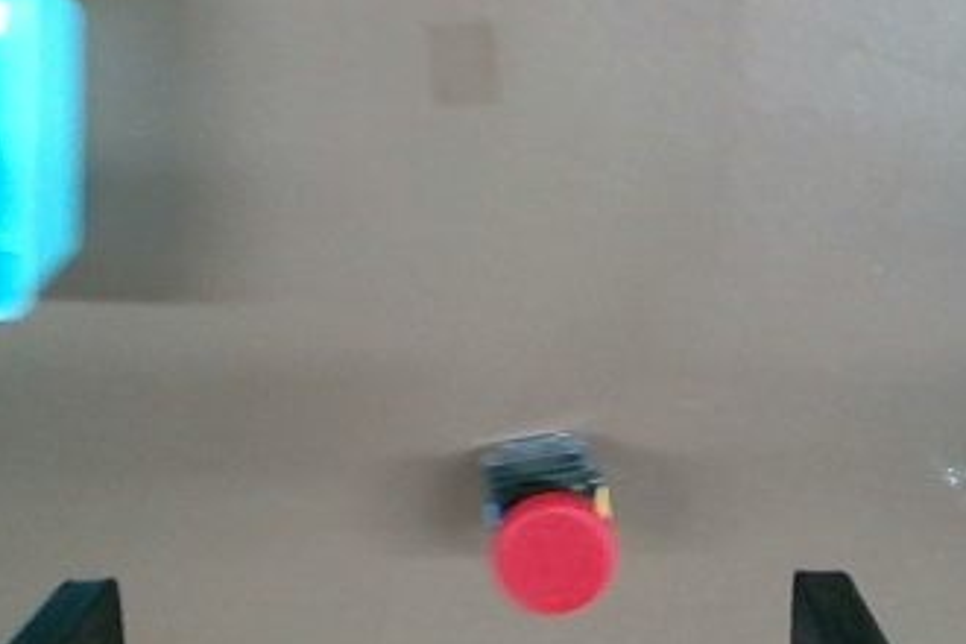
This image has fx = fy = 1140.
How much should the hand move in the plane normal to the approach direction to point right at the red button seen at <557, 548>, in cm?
right 1.7 / down 6.9
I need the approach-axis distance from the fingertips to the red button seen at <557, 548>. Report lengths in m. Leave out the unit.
0.178
